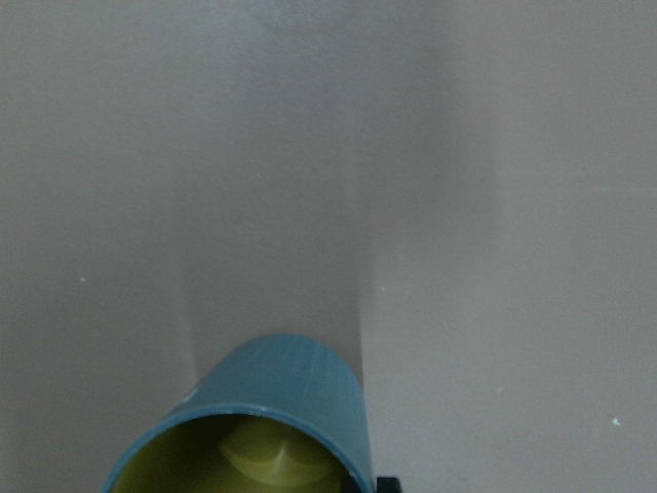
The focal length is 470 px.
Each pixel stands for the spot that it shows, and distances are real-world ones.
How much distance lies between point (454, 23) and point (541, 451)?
23.2 cm

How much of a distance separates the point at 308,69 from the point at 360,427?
175 millimetres

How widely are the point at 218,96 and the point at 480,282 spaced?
0.169 meters

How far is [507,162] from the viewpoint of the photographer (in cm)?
24.8

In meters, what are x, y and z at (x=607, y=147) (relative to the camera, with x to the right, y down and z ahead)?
(0.145, -0.051, 0.248)

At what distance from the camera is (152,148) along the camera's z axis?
0.248 metres

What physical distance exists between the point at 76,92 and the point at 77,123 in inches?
0.63

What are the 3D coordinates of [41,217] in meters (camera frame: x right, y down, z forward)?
(-0.152, -0.015, 0.249)

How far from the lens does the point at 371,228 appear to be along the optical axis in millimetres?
250

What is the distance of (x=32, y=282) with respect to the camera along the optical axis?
0.251 m

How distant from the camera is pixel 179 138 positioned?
0.812 ft

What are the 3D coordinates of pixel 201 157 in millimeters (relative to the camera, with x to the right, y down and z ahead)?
(-67, -46, 248)

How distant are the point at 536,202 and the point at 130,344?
227mm

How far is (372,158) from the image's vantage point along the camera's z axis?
248 mm

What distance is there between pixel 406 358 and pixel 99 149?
19.6 cm

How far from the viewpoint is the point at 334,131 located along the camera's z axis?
247mm

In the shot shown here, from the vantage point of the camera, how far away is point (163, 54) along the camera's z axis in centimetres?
24.6

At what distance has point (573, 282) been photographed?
25.1 cm
